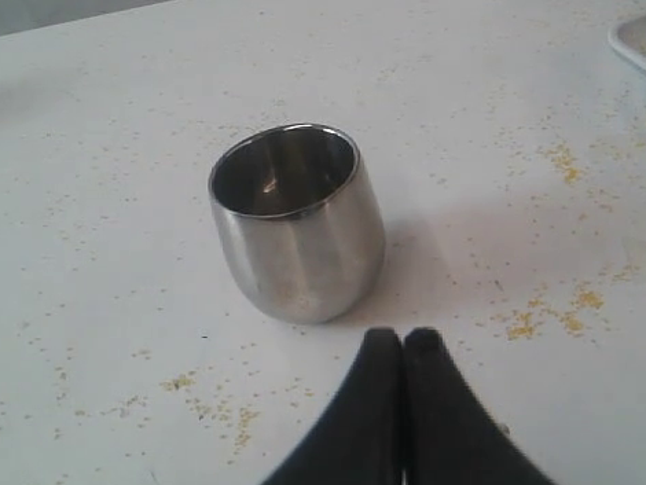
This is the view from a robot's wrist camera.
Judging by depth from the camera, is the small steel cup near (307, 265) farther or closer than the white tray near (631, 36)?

Closer

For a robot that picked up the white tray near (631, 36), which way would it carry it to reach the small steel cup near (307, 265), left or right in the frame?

Left

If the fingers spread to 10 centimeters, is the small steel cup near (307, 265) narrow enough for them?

Yes

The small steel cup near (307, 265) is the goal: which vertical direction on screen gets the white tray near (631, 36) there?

Down

